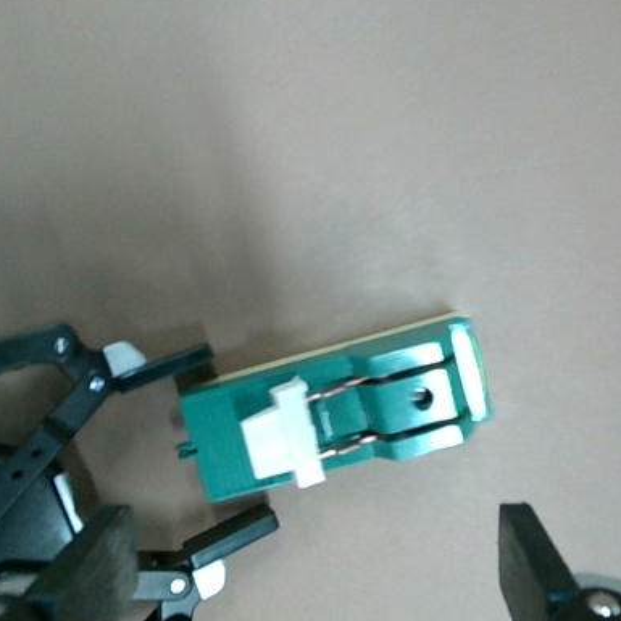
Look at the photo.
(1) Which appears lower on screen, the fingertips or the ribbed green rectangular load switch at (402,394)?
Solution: the fingertips
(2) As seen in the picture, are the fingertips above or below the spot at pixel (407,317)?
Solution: below
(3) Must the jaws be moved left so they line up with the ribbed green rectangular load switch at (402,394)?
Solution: no
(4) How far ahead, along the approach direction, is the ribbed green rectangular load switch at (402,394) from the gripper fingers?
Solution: 0.068 m
